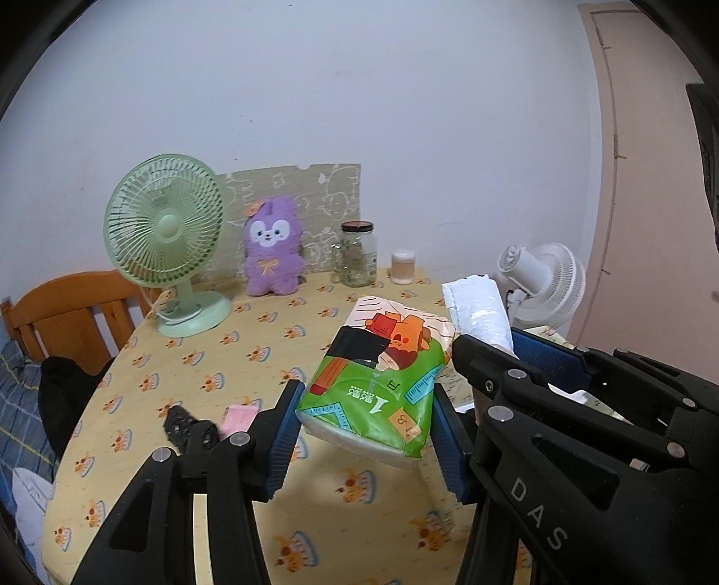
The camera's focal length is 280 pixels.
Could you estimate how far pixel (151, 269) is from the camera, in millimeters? 335 mm
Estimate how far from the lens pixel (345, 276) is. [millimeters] 630 mm
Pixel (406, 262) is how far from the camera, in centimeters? 62.5 cm
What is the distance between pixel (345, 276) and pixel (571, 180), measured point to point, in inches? 38.4 in
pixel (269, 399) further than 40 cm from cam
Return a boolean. false
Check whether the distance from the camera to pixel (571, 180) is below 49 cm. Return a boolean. false
